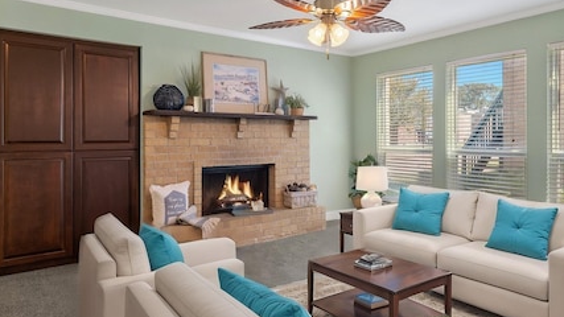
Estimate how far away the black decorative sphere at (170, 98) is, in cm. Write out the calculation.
Edge pixels: (152, 97), (185, 97)
Actual size: about 36.7 cm
Size in pixels = 185 - 152 = 33 px
Focal length: about 420 px
Distance from the camera = focal length * actual size / size in pixels = 420 * 36.7 / 33 = 467.1 cm
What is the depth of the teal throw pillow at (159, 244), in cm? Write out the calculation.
Edge pixels: (143, 223), (159, 268)
Actual size: about 25.5 cm
Size in pixels = sqrt((159 - 143)^2 + (268 - 223)^2) = 48 px
Distance from the camera = focal length * actual size / size in pixels = 420 * 25.5 / 48 = 223.1 cm
